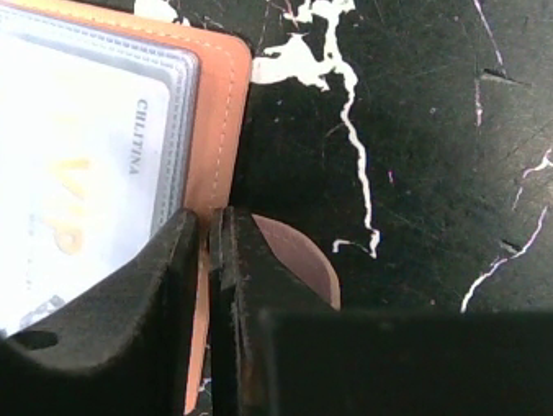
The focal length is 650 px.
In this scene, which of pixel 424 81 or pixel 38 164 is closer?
pixel 424 81

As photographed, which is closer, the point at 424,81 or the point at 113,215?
the point at 424,81

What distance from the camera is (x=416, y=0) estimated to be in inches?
4.85

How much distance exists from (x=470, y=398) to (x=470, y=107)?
10.5cm

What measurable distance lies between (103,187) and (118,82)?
0.083 feet

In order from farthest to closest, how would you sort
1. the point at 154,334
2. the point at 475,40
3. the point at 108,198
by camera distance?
the point at 108,198
the point at 475,40
the point at 154,334

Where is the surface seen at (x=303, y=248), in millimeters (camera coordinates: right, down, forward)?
(6, 9, 151)

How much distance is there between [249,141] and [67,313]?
0.225 feet

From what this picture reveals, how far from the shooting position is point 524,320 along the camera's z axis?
0.036m

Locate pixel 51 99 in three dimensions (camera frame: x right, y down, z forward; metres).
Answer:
(-0.051, -0.025, 0.142)

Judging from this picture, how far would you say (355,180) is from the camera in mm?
142

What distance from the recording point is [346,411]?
0.033 m

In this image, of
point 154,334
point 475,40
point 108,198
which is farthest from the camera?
point 108,198

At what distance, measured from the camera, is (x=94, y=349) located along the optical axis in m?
0.071

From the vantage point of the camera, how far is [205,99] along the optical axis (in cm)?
13.7

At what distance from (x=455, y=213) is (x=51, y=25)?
9.7cm

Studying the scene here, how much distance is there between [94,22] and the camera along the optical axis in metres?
0.138

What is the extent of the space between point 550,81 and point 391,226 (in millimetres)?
44

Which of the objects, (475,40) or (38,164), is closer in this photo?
(475,40)

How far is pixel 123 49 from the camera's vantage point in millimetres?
136

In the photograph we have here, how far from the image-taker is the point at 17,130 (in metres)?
0.148

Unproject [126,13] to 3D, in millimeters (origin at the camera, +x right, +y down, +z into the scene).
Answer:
(-33, -43, 138)
